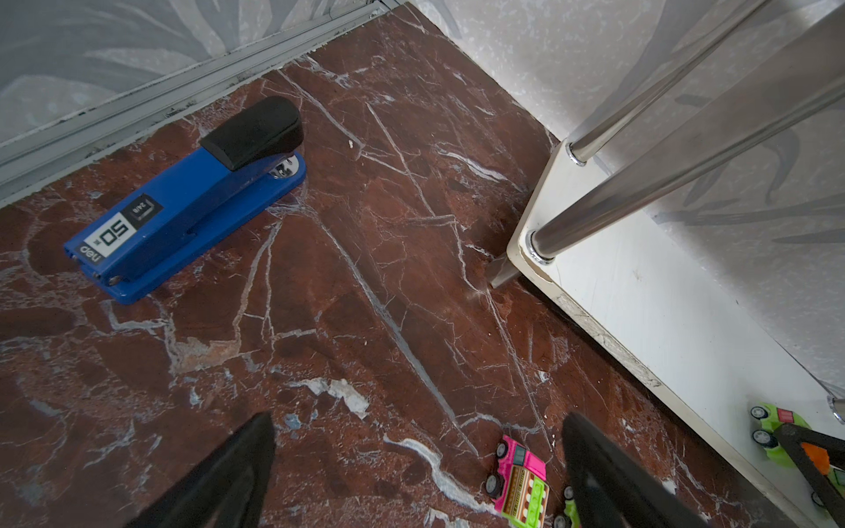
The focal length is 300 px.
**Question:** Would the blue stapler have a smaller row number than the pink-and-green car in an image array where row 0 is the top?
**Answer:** yes

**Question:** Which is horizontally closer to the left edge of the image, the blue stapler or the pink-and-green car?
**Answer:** the blue stapler

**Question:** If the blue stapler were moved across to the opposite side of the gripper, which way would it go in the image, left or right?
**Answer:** right

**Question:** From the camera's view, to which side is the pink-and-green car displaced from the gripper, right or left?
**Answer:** right

